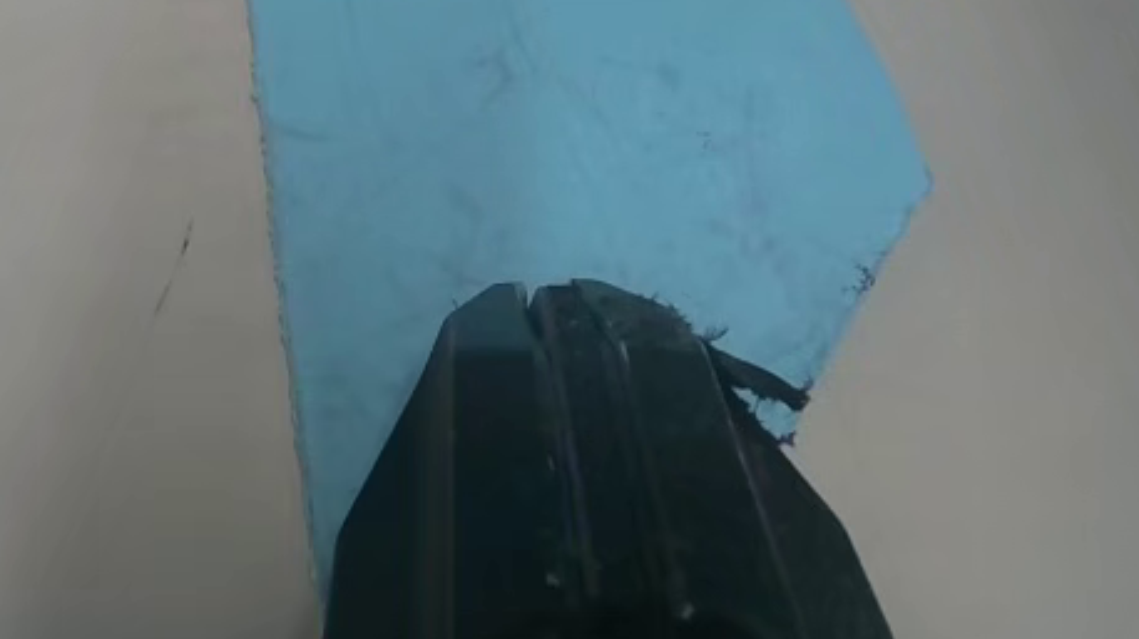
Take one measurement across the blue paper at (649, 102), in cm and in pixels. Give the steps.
Physical size ≈ 7.2 cm
Edges: (272, 210), (865, 41)
Size in the image = √((865 - 272)² + (210 - 41)²) = 617 px
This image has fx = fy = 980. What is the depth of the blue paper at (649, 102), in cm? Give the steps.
Depth = focal length × physical size / size in the image = 980 × 7.2 / 617 = 11.4 cm
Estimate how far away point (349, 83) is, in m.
0.110
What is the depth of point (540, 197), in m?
0.102
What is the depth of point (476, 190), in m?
0.103
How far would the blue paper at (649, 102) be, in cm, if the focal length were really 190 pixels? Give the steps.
Depth = focal length × physical size / size in the image = 190 × 7.2 / 617 = 2.2 cm
